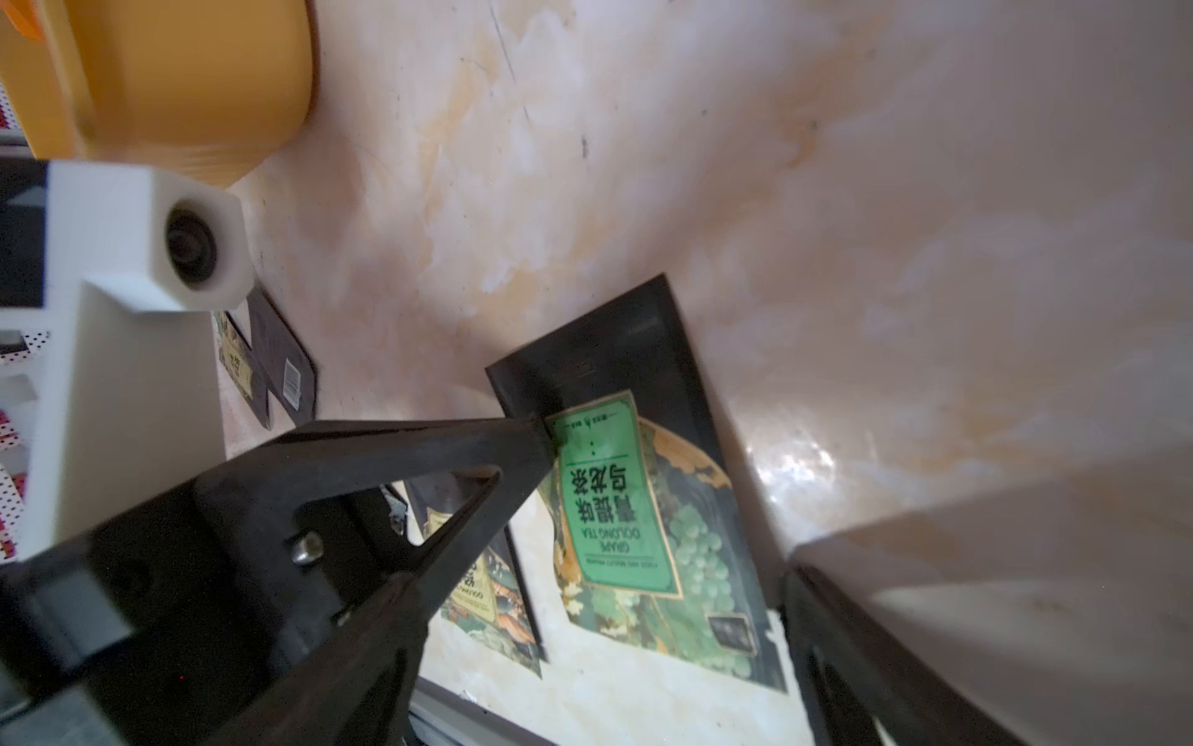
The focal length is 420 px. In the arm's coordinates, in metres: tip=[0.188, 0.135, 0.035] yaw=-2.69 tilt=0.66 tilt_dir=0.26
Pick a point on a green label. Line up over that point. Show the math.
Green label: pixel (620, 504)
Going straight down, the gripper lands at: (664, 533)
Gap right in the picture ≈ -0.014 m
Gap up in the picture ≈ 0.003 m
Picture right, in the arm's axes = (cos(yaw), sin(yaw)) = (cos(-2.69), sin(-2.69)) = (-0.900, -0.436)
Picture up, in the arm's axes = (-sin(yaw), cos(yaw)) = (0.436, -0.900)
Move = gap right × picture right + gap up × picture up = -0.014 × (-0.900, -0.436) + 0.003 × (0.436, -0.900) = (0.014, 0.003) m
Target = tip + move = (0.188, 0.135) + (0.014, 0.003) = (0.202, 0.138) m
Distance to move = √(0.014² + 0.003²) = 0.014 m
Lined up to begin with (within 0.02 m)? 0.014 < 0.02, so yes
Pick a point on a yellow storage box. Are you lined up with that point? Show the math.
Yellow storage box: pixel (193, 78)
Going straight down, the gripper lands at: (664, 533)
Gap right in the picture ≈ -0.145 m
Gap up in the picture ≈ 0.114 m
Picture right, in the arm's axes = (cos(yaw), sin(yaw)) = (cos(-2.69), sin(-2.69)) = (-0.900, -0.436)
Picture up, in the arm's axes = (-sin(yaw), cos(yaw)) = (0.436, -0.900)
Move = gap right × picture right + gap up × picture up = -0.145 × (-0.900, -0.436) + 0.114 × (0.436, -0.900) = (0.180, -0.039) m
Target = tip + move = (0.188, 0.135) + (0.180, -0.039) = (0.368, 0.096) m
Distance to move = √(0.180² + (-0.039)²) = 0.184 m
Lined up (within 0.02 m)? 0.184 ≥ 0.02, so no
